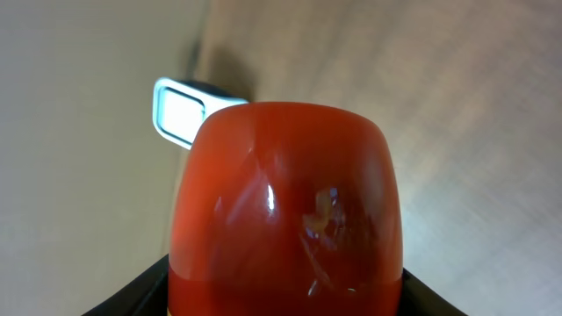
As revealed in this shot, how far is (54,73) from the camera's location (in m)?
0.352

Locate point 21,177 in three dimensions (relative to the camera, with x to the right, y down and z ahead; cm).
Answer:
(-36.0, 2.9, 39.5)

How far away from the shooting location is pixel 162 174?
1.887ft

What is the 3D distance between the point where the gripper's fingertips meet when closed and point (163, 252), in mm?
742

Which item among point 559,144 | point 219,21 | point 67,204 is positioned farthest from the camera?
point 67,204

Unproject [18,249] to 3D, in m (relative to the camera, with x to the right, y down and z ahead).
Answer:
(-0.419, 0.149, 0.454)

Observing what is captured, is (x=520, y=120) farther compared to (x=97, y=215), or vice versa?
(x=97, y=215)

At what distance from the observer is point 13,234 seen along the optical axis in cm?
43.4

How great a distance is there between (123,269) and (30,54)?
51.7 cm

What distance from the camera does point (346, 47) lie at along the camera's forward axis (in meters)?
0.297

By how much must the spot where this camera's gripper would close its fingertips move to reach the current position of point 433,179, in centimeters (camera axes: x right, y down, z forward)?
(14.5, -1.4, 16.9)

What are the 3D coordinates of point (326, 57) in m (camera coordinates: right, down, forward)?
(0.053, -0.111, 0.315)

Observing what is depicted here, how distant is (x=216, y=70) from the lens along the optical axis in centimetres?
44.9

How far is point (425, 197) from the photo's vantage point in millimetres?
272

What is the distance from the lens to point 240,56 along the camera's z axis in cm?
40.7

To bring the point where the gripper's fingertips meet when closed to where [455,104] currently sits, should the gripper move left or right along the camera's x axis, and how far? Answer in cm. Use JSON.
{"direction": "right", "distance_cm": 15.1}

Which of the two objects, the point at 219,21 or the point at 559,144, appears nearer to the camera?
the point at 559,144

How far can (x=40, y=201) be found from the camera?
1.420 feet

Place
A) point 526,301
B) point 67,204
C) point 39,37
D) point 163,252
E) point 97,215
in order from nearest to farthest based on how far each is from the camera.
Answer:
point 526,301, point 39,37, point 67,204, point 97,215, point 163,252

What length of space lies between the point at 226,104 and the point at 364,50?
0.179 meters

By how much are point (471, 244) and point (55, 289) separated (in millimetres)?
709

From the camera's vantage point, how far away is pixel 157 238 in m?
0.687

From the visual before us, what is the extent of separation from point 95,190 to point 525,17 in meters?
0.593

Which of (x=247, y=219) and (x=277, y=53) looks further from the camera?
(x=277, y=53)

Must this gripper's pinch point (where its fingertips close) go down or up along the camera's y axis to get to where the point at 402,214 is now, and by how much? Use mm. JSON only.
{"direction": "down", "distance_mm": 24}

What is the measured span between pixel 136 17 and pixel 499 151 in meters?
0.438
